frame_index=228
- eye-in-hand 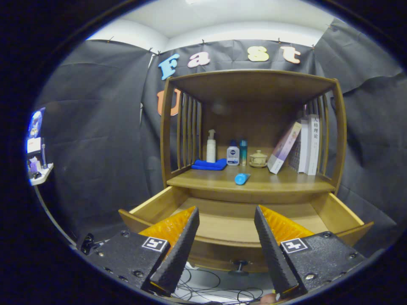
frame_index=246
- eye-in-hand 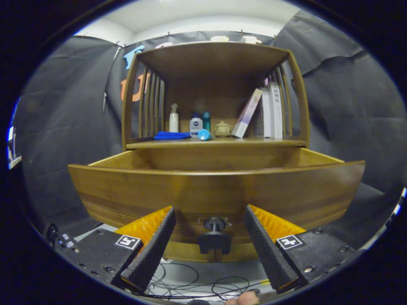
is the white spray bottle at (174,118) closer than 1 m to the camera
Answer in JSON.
{"answer": true}

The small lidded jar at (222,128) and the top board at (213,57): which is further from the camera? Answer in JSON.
{"answer": "small lidded jar"}

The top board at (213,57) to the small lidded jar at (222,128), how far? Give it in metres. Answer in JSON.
{"answer_m": 0.362}

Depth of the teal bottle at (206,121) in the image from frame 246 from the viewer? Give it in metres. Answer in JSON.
{"answer_m": 0.637}

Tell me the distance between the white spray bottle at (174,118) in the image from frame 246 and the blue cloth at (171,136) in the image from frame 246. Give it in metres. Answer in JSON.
{"answer_m": 0.136}

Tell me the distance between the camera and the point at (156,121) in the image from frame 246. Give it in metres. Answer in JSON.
{"answer_m": 0.578}

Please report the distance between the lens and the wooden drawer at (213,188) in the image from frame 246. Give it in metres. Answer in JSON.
{"answer_m": 0.132}

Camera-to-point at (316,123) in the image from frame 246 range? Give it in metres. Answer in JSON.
{"answer_m": 0.699}

